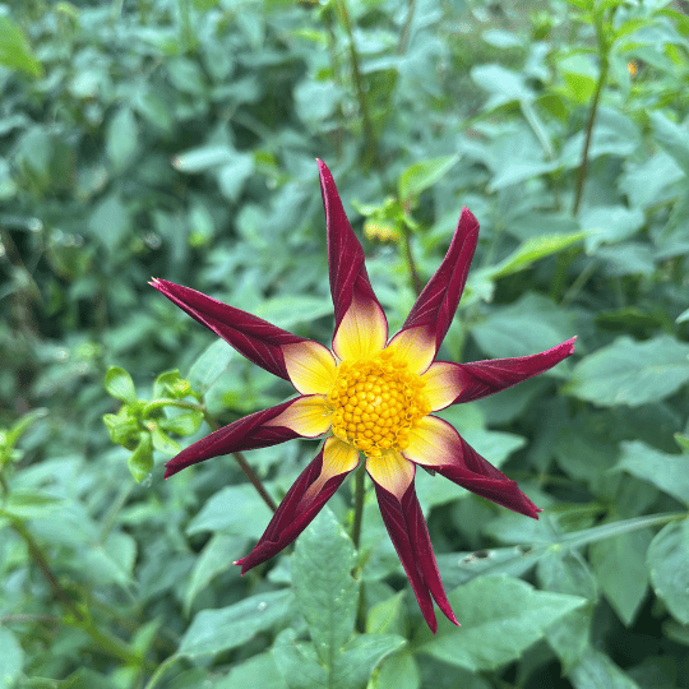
Would a ruler show the red and yellow flower as wider than 16cm?
No

What width must the gripper clear to close on the yellow disc floret (centimeters)?
~2.1cm

Which is the more faraway one, the dark red petal at (x=343, y=253) or the broad green leaf at (x=495, y=623)?
The broad green leaf

